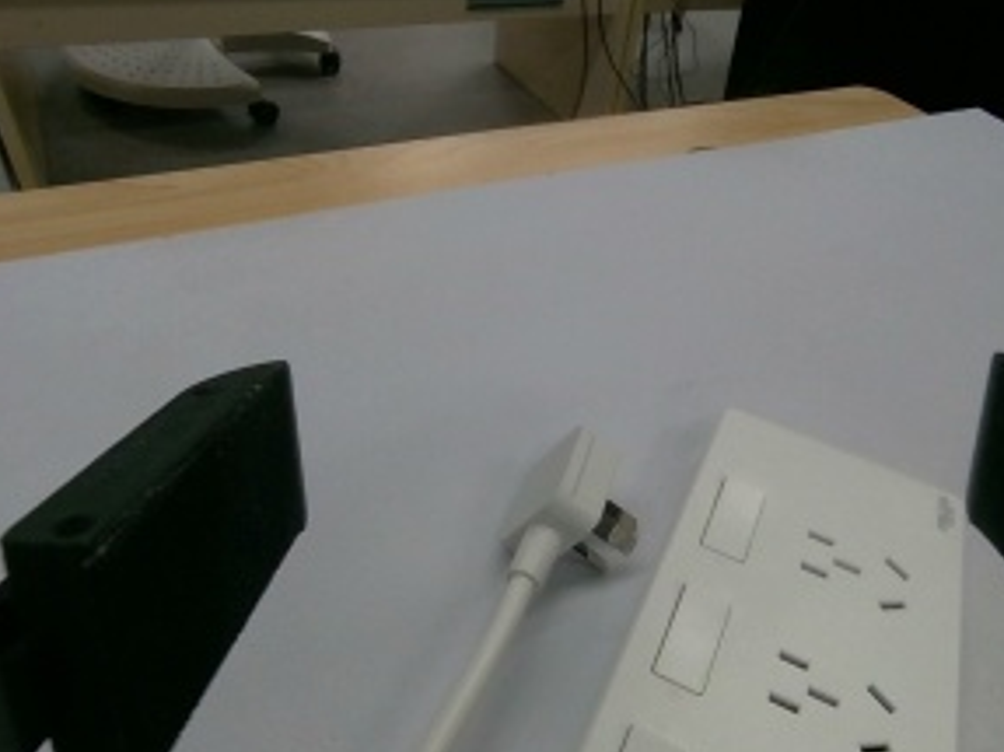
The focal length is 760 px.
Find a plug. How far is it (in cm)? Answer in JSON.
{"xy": [564, 505], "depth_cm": 21.7}
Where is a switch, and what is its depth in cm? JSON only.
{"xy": [697, 624], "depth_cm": 20.4}
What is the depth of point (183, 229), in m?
0.373
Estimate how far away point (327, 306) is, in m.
0.322
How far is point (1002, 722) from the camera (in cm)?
22.0
